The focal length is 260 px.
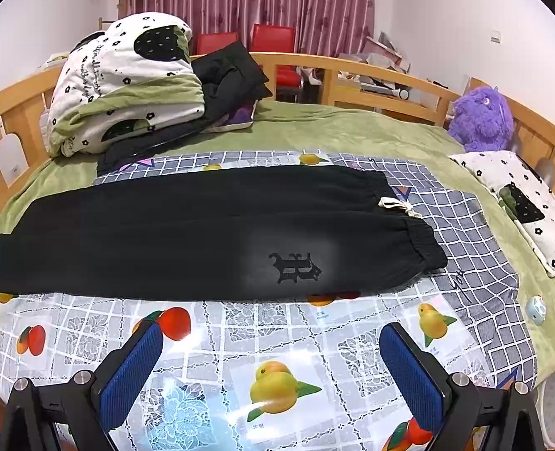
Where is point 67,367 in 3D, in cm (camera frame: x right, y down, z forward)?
(-28.3, 18.2, 21.5)

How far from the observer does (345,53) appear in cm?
203.3

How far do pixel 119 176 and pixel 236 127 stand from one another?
1.340 ft

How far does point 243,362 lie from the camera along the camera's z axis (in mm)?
264

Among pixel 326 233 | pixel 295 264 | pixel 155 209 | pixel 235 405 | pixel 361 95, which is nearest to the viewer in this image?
pixel 235 405

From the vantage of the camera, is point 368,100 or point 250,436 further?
point 368,100

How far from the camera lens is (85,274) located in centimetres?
32.8

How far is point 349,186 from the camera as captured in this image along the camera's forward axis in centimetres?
53.8

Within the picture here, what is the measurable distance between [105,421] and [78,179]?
794 millimetres

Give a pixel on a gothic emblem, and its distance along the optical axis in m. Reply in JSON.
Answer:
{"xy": [293, 266], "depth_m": 0.361}

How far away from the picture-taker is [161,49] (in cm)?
57.5

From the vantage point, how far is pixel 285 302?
13.44 inches

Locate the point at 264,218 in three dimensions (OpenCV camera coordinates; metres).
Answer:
(-0.021, -0.012, 0.421)

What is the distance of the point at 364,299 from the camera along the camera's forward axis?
1.131 feet

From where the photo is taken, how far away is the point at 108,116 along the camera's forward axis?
590mm

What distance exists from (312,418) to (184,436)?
0.459ft

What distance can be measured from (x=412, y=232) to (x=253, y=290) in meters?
0.30

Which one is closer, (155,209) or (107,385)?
(107,385)
